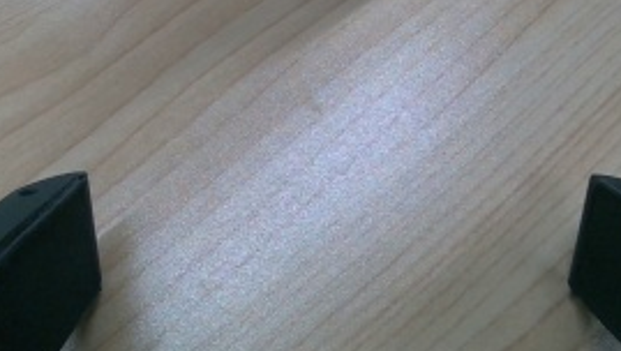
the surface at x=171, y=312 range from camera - 9.8 cm.
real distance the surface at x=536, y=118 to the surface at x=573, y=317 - 4.5 cm.
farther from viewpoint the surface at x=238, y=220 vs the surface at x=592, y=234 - The surface at x=238, y=220.
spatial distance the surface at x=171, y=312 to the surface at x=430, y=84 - 7.9 cm.
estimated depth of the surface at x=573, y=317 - 10.0 cm.
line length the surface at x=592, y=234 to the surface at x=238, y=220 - 6.6 cm.
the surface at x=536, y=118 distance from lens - 11.9 cm.
